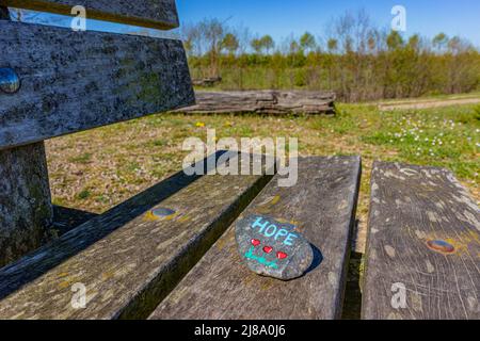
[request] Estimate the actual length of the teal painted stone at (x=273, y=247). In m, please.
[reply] 0.070
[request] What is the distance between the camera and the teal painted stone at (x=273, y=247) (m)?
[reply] 0.442
